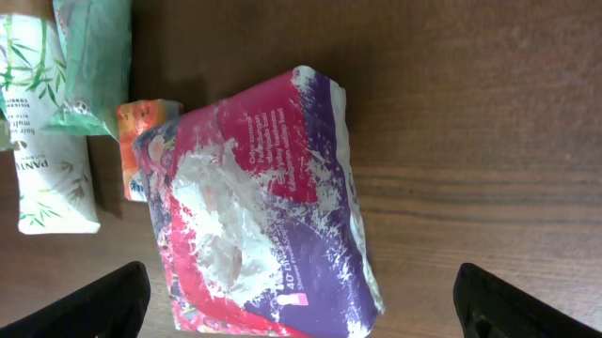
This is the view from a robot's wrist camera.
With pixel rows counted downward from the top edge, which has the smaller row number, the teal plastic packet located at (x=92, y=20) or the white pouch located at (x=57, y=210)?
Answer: The teal plastic packet.
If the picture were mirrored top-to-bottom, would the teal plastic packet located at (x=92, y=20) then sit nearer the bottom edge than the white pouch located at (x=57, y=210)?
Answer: Yes.
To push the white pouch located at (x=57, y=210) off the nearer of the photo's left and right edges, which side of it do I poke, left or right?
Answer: Right.
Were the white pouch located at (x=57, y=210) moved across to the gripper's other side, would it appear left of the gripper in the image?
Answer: No.
